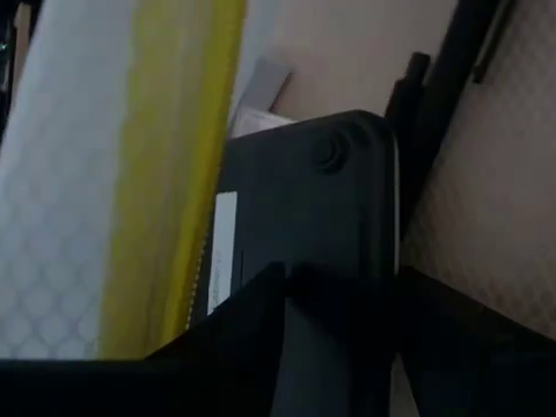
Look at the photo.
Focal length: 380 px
Operator: Which of the surface at x=431, y=370 and the surface at x=294, y=26 is at the greater distance from the camera?
Robot: Looks like the surface at x=294, y=26.
Operator: What is the depth value of the surface at x=456, y=299 (millimeters)?
Robot: Roughly 75 mm from the viewpoint.
Operator: Now determine: the surface at x=434, y=374 or the surface at x=497, y=174, which is farther from the camera?
Robot: The farther one is the surface at x=497, y=174.
Operator: The surface at x=538, y=147 — depth (millimeters)?
Robot: 94 mm from the camera.
Operator: What's the distance to the surface at x=285, y=189 from the camera position (millimeters)?
Robot: Its depth is about 113 mm.
